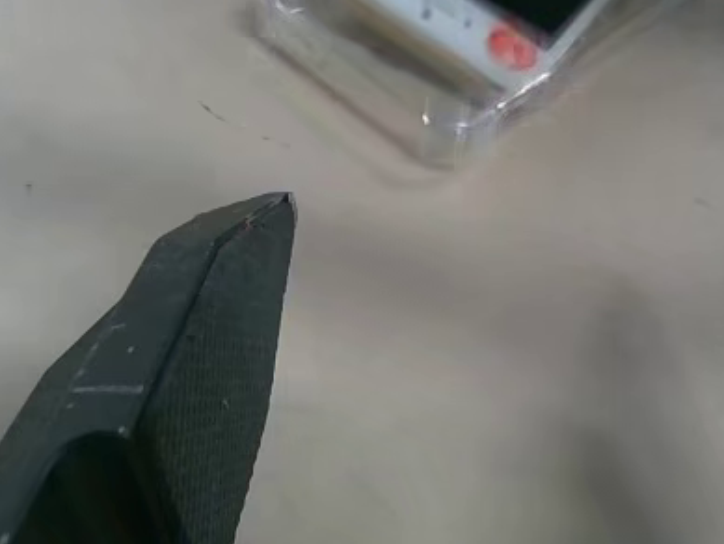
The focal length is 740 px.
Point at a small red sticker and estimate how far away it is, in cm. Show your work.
Position in the image: (514, 51)
Opposite edges: (489, 34), (534, 65)
Size in the image = sqrt((534 - 489)**2 + (65 - 34)**2) = 55 px
Real size ~ 1.1 cm
Depth = focal length * real size / size in the image = 740 * 1.1 / 55 = 14.8 cm
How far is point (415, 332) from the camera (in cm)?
11.4
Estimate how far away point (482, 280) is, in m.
0.123
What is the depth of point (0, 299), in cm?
10.5
